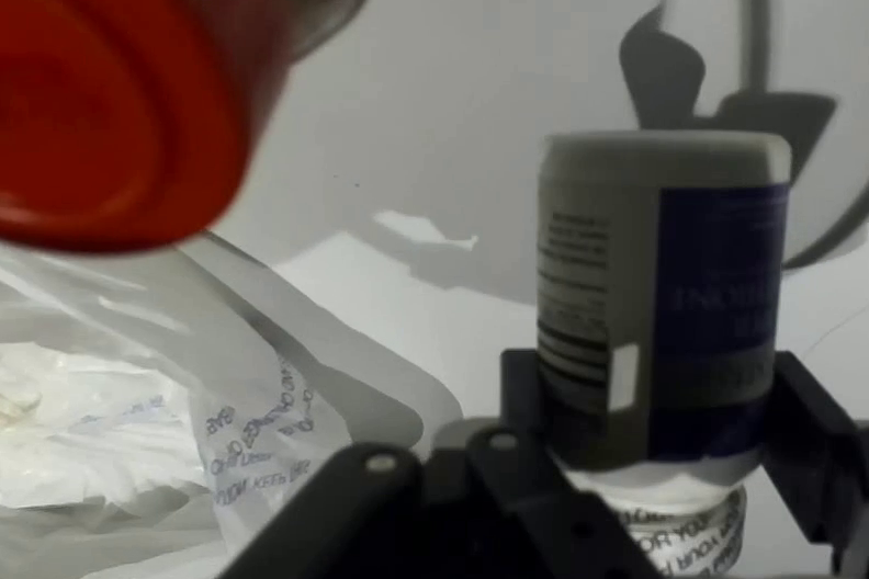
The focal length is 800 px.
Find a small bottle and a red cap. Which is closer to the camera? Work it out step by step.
Small bottle: pixel (663, 200), depth ≈ 12.6 cm
Red cap: pixel (44, 38), depth ≈ 6.2 cm
Depths: 6.2 < 12.6
Answer: red cap
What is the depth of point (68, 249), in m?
0.082
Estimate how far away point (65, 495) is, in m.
0.422
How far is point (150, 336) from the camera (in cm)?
23.4
